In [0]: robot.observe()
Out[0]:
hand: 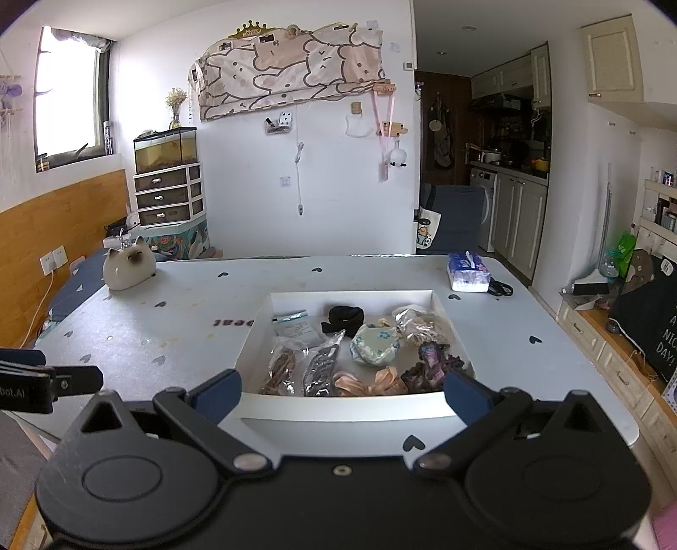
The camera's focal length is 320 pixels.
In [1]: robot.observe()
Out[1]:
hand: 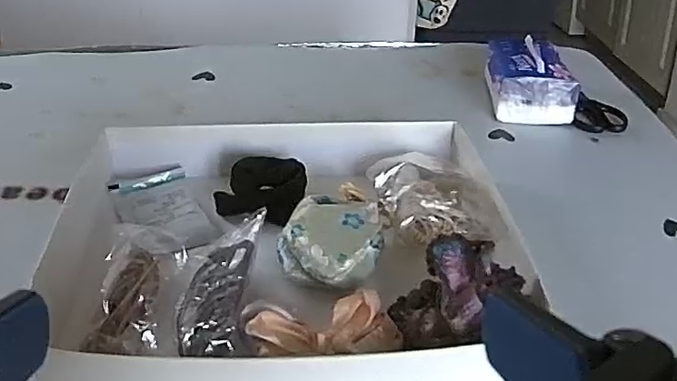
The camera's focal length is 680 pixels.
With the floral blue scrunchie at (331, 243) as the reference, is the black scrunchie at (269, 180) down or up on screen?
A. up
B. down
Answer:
A
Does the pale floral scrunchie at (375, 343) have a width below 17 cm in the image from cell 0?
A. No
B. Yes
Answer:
B
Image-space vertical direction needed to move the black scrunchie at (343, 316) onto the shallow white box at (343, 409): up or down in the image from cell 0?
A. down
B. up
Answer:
A
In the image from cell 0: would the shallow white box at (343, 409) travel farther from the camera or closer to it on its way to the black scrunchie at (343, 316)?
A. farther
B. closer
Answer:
A
